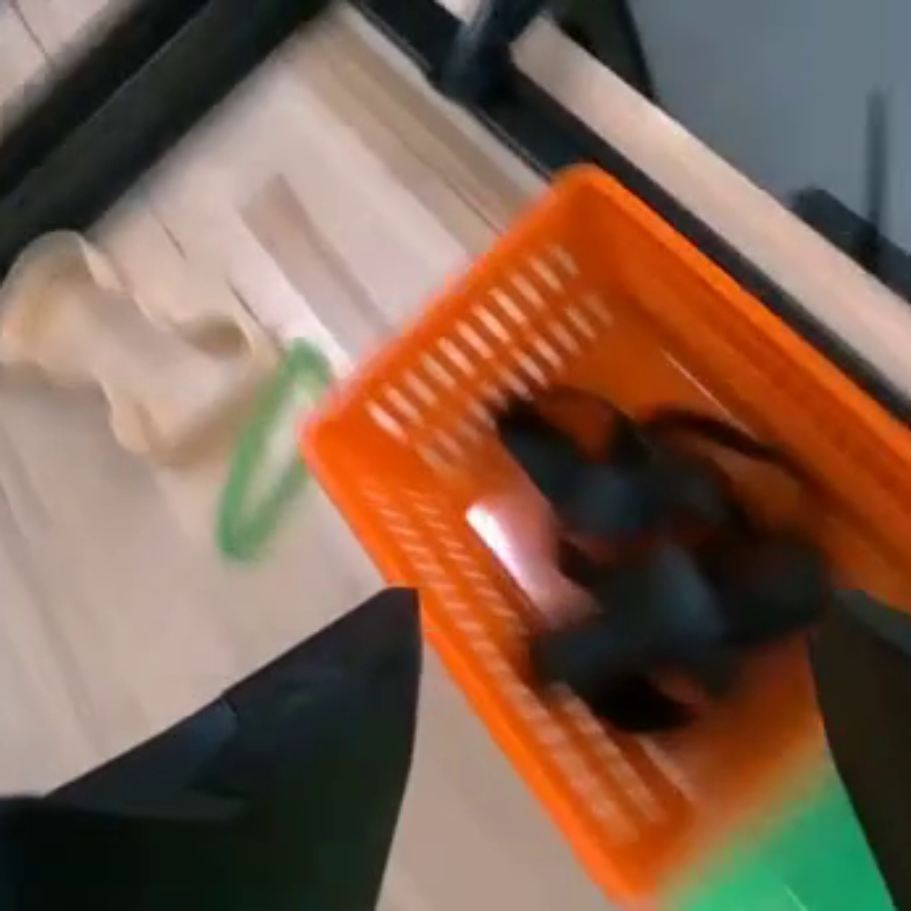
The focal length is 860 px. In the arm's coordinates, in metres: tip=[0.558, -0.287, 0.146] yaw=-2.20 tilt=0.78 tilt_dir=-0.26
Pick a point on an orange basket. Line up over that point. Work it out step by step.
Orange basket: pixel (688, 606)
Where the gripper would land: (754, 713)
Gap right in the image ~ -0.012 m
Gap up in the image ~ 0.025 m
Image right, in the arm's axes = (cos(yaw), sin(yaw)) = (cos(-2.20), sin(-2.20)) = (-0.589, -0.808)
Image up, in the arm's axes = (-sin(yaw), cos(yaw)) = (0.808, -0.589)
Move = gap right * image right + gap up * image up = -0.012 * (-0.589, -0.808) + 0.025 * (0.808, -0.589) = (0.027, -0.005) m
Target = tip + move = (0.558, -0.287) + (0.027, -0.005) = (0.585, -0.292) m
Distance to move = sqrt(0.027**2 + (-0.005)**2) = 0.027 m
Lined up to begin with (within 0.02 m)? 0.027 >= 0.02, so no
